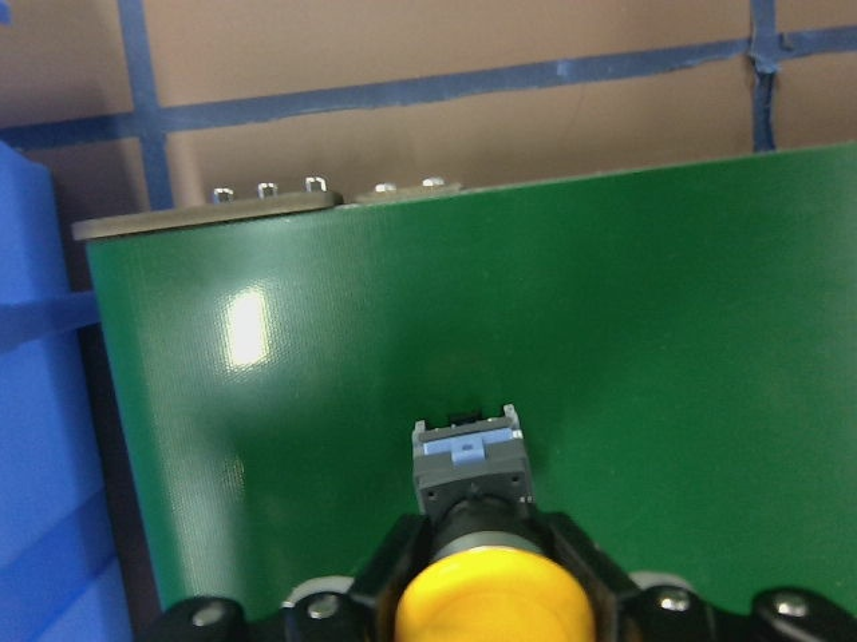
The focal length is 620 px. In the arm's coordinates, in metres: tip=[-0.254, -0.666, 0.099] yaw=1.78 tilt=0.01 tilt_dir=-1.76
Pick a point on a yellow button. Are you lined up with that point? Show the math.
Yellow button: at (489, 594)
Spot straight below the gripper: (473, 492)
Offset right in the picture ≈ -0.001 m
Offset up in the picture ≈ 0.011 m (measured parallel to the ground, though from here the point appears below the landing spot)
Picture right, in the arm's axes = (cos(yaw), sin(yaw)) = (cos(1.78), sin(1.78)) = (-0.208, 0.978)
Picture up, in the arm's axes = (-sin(yaw), cos(yaw)) = (-0.978, -0.208)
Move = offset right × picture right + offset up × picture up = -0.001 × (-0.208, 0.978) + 0.011 × (-0.978, -0.208) = (-0.011, -0.003) m
Goal = tip + move = (-0.254, -0.666) + (-0.011, -0.003) = (-0.265, -0.669) m
Distance to move = √((-0.011)² + (-0.003)²) = 0.011 m
Lined up (within 0.02 m)? 0.011 < 0.02, so yes
